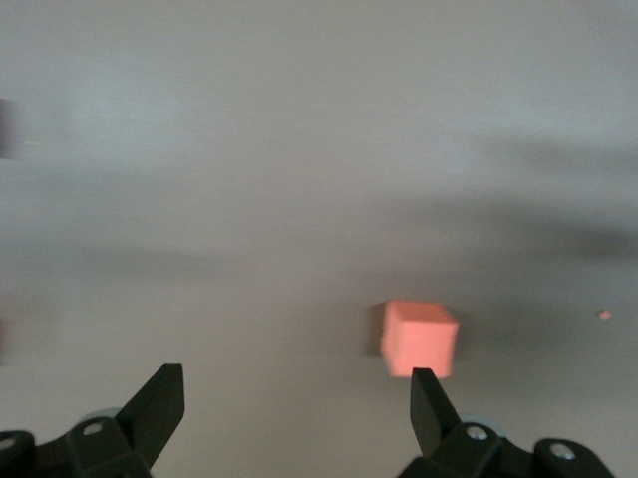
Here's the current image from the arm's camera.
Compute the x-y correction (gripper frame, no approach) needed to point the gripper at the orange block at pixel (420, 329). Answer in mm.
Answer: Right: 113 mm, then down: 49 mm.
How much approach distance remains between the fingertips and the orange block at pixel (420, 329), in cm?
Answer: 23.8 cm.
